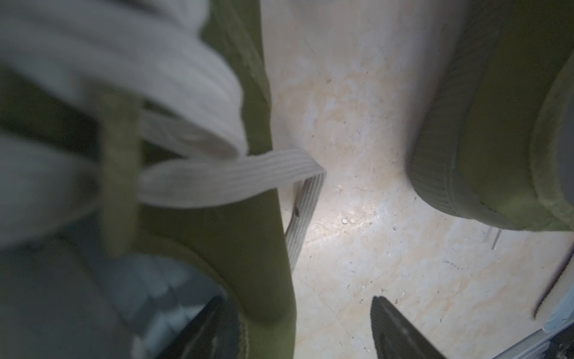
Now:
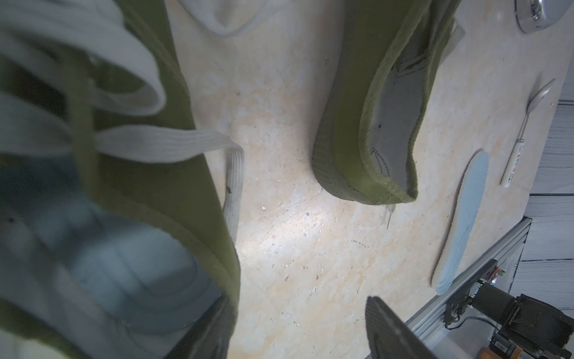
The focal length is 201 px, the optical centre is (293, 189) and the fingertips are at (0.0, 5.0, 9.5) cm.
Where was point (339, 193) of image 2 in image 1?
[454, 209]
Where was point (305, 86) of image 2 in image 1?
[411, 64]
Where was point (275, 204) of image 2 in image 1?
[358, 216]
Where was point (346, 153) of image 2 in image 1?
[497, 159]
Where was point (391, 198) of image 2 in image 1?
[553, 224]
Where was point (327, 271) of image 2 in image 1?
[408, 295]
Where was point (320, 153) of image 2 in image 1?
[433, 155]
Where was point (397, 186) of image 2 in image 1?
[571, 209]
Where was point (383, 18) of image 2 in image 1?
out of view
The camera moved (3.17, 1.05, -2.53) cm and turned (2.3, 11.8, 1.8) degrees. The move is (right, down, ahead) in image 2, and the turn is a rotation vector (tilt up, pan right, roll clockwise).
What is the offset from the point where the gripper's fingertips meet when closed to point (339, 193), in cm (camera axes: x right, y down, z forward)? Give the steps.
Same point in image 1: (454, 209)
Lens distortion: small
Corrected for the turn = (454, 209) rotated by (-2.3, -11.8, -1.8) degrees = (396, 210)
Parallax in x = 396 - 339 = 57 px
Pixels from centre = 396 - 293 = 103 px
Depth = (focal length · move right - pixels from centre · move ahead) / parallax = (201 · 3.17 - 103 · (-2.53)) / 57 = (637.17 - (-260.59)) / 57 = 897.76 / 57 = 15.8 cm
Right of the camera = (x - centre x) · depth / focal length = (339 - 293) · 15.8 / 201 = 3.6 cm
Down from the camera = (y - centre y) · depth / focal length = (193 - 189) · 15.8 / 201 = 0.3 cm
Offset = (right, down, depth) - fingertips = (3.6, 0.3, 15.8) - (0.0, 5.0, 9.5) = (3.6, -4.7, 6.3) cm
Between the fingers? no
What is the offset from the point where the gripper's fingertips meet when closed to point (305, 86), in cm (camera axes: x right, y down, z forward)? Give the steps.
Same point in image 1: (411, 64)
Lens distortion: small
Corrected for the turn = (411, 64) rotated by (-2.3, -11.8, -1.8) degrees = (356, 83)
Parallax in x = 356 - 305 = 51 px
Pixels from centre = 356 - 293 = 63 px
Depth = (focal length · move right - pixels from centre · move ahead) / parallax = (201 · 3.17 - 63 · (-2.53)) / 51 = (637.17 - (-159.39)) / 51 = 796.56 / 51 = 15.6 cm
Right of the camera ≈ 1.0 cm
Down from the camera ≈ -7.5 cm
Offset = (right, down, depth) - fingertips = (1.0, -7.5, 15.6) - (0.0, 5.0, 9.5) = (1.0, -12.5, 6.1) cm
Between the fingers? no
